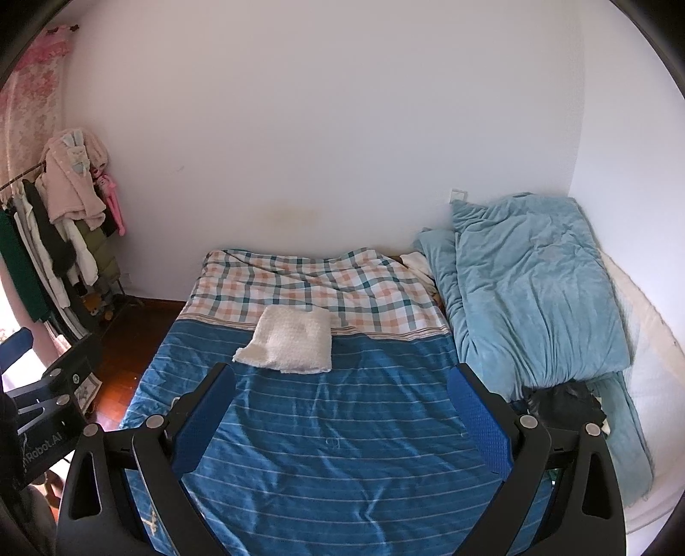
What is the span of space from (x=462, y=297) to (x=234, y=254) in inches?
52.33

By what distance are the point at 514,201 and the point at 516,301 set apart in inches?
28.01

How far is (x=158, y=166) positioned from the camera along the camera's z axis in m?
1.12

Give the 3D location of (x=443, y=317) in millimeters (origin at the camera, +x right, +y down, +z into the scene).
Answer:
(509, 142, 1262)

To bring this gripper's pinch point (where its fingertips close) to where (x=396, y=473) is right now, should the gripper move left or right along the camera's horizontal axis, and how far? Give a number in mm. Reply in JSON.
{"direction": "right", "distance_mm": 179}

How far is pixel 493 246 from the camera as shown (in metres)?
1.28

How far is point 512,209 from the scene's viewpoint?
133.6cm

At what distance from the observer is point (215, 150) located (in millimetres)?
1100

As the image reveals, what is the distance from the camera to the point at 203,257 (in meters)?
1.54

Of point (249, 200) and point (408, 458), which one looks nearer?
point (408, 458)

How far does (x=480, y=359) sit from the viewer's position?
939 mm

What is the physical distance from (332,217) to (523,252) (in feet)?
3.56

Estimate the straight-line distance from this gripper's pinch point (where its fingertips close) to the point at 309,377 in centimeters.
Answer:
96.4

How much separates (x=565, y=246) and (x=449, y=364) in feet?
3.29

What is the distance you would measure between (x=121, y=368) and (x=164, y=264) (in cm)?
86.4

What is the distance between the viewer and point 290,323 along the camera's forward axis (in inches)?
45.04

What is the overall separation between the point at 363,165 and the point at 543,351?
1.19 meters

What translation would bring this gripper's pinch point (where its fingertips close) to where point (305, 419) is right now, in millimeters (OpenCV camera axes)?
(-134, 437, 744)

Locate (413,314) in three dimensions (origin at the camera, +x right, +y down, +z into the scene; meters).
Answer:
(0.352, 0.125, 1.276)

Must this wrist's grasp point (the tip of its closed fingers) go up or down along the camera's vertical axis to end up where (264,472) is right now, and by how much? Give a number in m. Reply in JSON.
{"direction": "down", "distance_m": 0.565}

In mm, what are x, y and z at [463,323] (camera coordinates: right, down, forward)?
(578, 163, 1163)

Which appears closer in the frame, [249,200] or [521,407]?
[521,407]

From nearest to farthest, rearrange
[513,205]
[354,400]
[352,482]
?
1. [352,482]
2. [354,400]
3. [513,205]

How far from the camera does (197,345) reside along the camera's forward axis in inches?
42.39

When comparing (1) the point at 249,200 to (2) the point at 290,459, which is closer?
(2) the point at 290,459

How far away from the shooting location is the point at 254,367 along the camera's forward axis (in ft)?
3.33

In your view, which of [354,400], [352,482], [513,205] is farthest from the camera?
[513,205]
